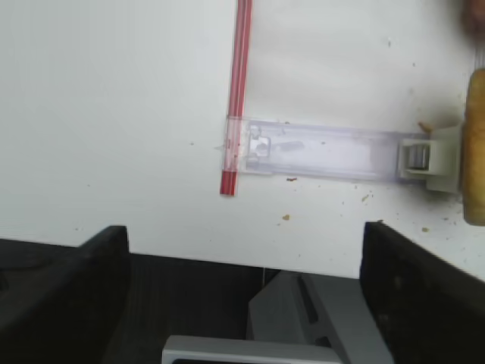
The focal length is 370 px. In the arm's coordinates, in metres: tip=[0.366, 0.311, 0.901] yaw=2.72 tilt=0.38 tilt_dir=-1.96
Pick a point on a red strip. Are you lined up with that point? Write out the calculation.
Red strip: at (238, 81)
Going straight down, the gripper lands at: (245, 204)
Error right in the image ≈ -0.005 m
Error up in the image ≈ 0.087 m
Image right, in the arm's axes = (cos(yaw), sin(yaw)) = (cos(2.72), sin(2.72)) = (-0.912, 0.409)
Image up, in the arm's axes = (-sin(yaw), cos(yaw)) = (-0.409, -0.912)
Move = error right × image right + error up × image up = -0.005 × (-0.912, 0.409) + 0.087 × (-0.409, -0.912) = (-0.031, -0.081) m
New position = tip + move = (0.366, 0.311) + (-0.031, -0.081) = (0.335, 0.230) m
Length of the move = √((-0.031)² + (-0.081)²) = 0.087 m
Lined up (within 0.02 m)? 0.087 ≥ 0.02, so no
